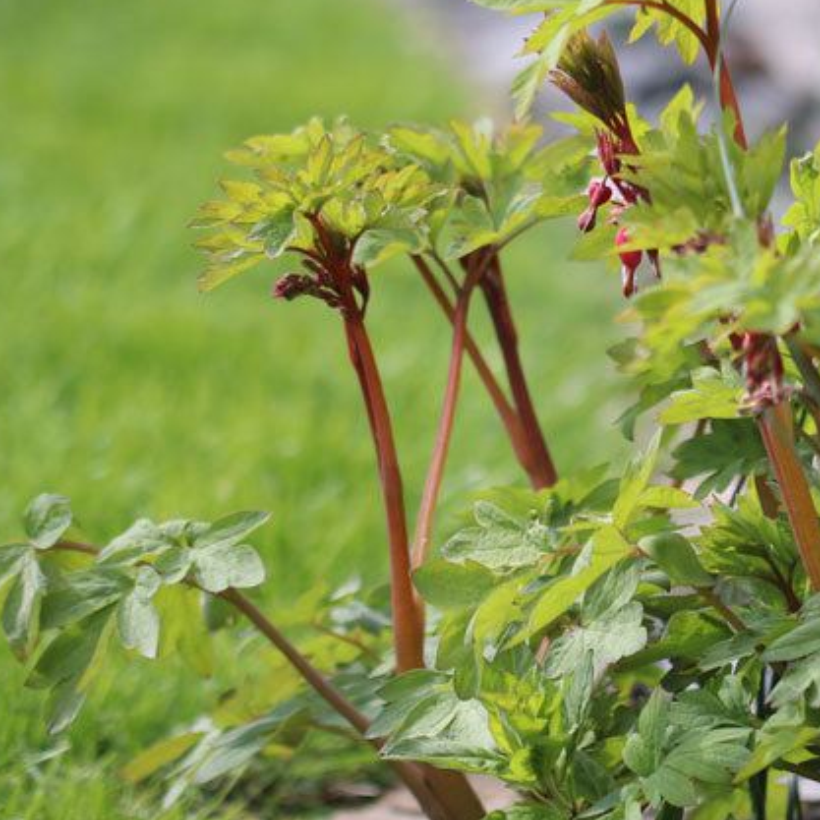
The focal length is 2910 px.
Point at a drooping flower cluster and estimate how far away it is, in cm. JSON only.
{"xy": [610, 140], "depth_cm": 98.5}
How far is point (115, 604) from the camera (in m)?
0.998
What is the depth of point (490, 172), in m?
1.051
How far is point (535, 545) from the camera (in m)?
0.990
